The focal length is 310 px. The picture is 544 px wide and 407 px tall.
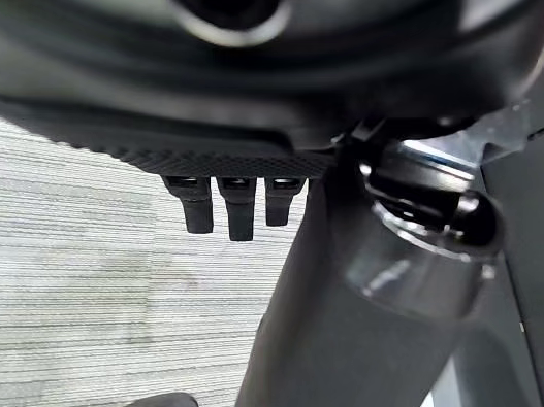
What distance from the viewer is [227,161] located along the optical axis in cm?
8.5

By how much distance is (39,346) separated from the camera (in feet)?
1.626

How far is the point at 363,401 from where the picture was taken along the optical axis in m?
0.067

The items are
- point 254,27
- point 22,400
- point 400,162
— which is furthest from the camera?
point 22,400

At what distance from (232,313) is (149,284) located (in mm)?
158

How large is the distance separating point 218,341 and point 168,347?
84 mm

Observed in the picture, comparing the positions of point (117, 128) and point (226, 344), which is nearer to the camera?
point (117, 128)

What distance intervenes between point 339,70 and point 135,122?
0.039 m

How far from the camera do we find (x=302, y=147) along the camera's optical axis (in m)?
0.070

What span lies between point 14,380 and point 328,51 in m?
0.647

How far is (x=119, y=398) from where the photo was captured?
50.8 cm

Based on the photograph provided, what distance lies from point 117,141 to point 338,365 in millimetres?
67

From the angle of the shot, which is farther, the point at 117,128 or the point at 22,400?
the point at 22,400

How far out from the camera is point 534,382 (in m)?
0.602

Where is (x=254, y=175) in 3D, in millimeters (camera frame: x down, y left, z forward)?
(-8, 5, 94)

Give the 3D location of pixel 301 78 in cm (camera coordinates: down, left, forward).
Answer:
(-2.1, -0.5, 5.2)

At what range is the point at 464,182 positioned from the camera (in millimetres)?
65

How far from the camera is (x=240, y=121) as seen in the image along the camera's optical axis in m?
0.061

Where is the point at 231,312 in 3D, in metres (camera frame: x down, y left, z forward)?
(0.205, 0.075, 0.585)

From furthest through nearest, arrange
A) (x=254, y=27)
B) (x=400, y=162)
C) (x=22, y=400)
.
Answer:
(x=22, y=400), (x=400, y=162), (x=254, y=27)

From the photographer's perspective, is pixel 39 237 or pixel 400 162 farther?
pixel 39 237

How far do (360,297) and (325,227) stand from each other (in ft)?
0.053

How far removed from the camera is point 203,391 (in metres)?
0.543
